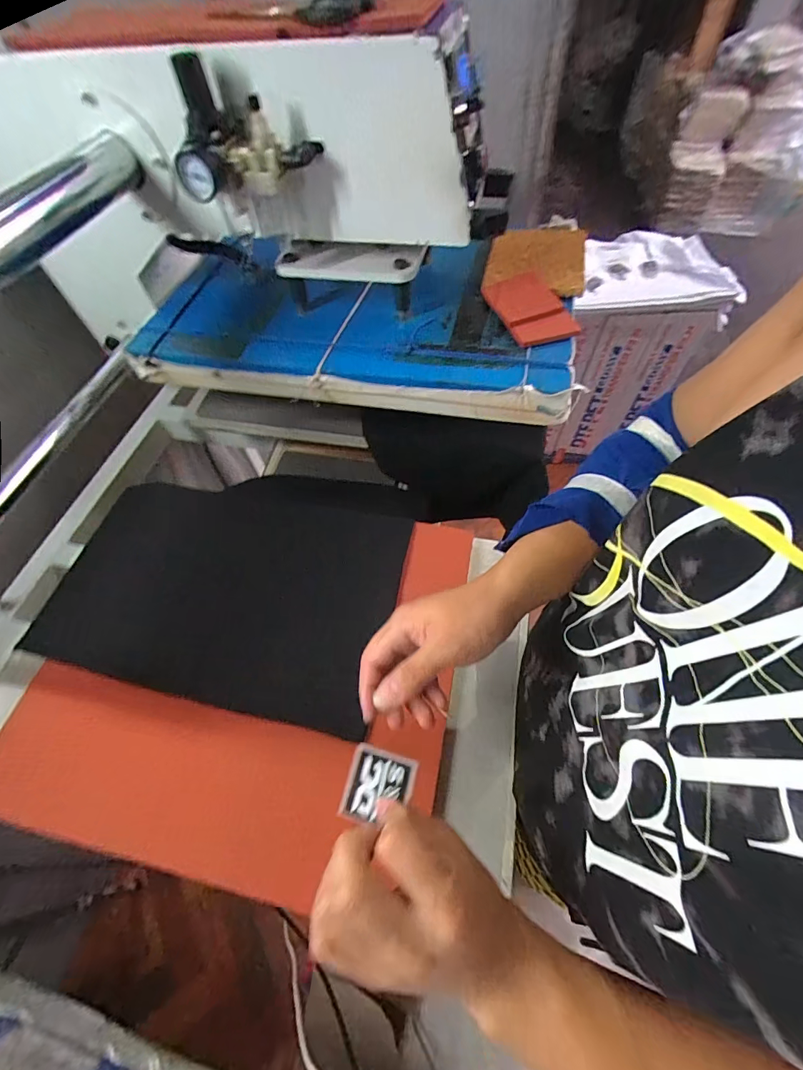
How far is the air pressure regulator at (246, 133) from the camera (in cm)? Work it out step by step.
Opposite edges: (176, 152), (324, 152)
True size ≈ 14.2 cm
Size in pixels = 324 - 176 = 148 px
Focal length ≈ 410 px
Depth = focal length × true size / size in pixels = 410 × 14.2 / 148 = 39.3 cm
